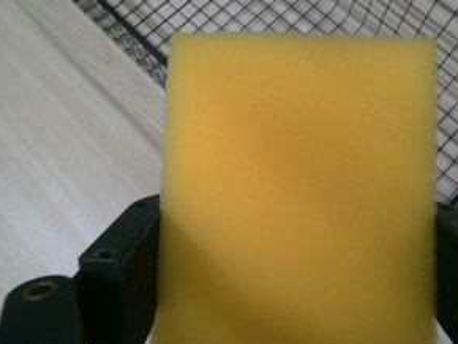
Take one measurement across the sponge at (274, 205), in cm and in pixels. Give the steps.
Actual span ≈ 6.6 cm
Edges: (161, 205), (435, 205)
Span in pixels = 435 − 161 = 274 px
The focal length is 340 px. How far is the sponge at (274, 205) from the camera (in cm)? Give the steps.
Distance from the camera = focal length × actual span / span in pixels = 340 × 6.6 / 274 = 8.2 cm
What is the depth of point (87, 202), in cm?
23.8
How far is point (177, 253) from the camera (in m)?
0.082
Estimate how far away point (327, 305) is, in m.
0.080
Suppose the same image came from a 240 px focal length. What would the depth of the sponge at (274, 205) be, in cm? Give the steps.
Distance from the camera = focal length × actual span / span in pixels = 240 × 6.6 / 274 = 5.8 cm
